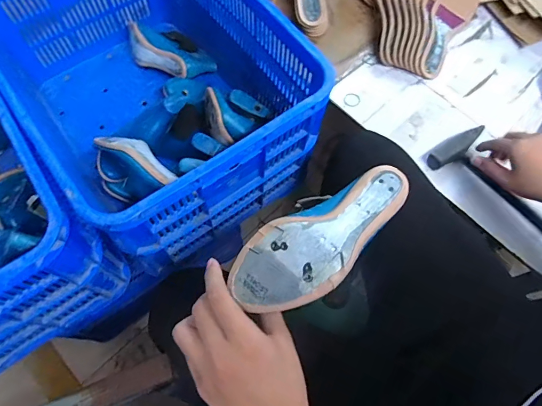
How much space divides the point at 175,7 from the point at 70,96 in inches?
13.64

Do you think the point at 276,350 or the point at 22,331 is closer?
the point at 276,350

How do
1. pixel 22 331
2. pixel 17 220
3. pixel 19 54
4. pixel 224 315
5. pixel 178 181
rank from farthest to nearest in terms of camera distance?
pixel 19 54 → pixel 17 220 → pixel 22 331 → pixel 178 181 → pixel 224 315

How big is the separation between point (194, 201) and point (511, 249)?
0.516 m

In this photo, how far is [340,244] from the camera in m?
0.368

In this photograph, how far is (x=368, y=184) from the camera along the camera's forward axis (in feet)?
1.413

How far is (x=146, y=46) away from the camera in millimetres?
910

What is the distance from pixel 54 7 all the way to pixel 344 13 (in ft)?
2.084

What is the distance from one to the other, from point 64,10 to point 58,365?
3.786ft

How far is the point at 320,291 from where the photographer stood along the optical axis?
0.353 meters

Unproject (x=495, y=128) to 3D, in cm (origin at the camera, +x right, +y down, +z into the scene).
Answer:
(41.3, -13.7, 72.1)

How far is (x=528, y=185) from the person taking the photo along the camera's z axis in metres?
0.555

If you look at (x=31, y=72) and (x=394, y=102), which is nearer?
(x=394, y=102)

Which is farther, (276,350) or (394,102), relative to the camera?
(394,102)

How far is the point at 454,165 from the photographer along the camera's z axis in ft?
2.225

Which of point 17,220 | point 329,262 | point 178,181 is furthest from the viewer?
point 17,220

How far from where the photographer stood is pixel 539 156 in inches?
21.32

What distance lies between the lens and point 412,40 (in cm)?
76.1

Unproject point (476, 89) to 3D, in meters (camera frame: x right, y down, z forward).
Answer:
(0.401, -0.223, 0.766)

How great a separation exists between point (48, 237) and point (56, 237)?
12 millimetres

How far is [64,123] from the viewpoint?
2.858 ft

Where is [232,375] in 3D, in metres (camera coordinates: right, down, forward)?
(-0.031, 0.138, 0.308)

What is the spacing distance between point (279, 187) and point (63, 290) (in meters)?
0.433
